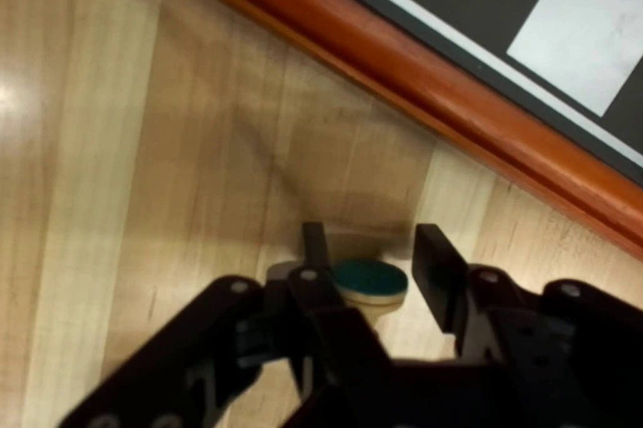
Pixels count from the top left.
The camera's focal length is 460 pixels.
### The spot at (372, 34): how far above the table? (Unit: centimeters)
1.7 centimeters

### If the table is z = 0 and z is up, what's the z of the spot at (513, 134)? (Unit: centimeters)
1.5 centimeters

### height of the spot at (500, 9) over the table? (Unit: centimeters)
1.6 centimeters

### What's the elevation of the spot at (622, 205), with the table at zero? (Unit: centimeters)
1.6 centimeters

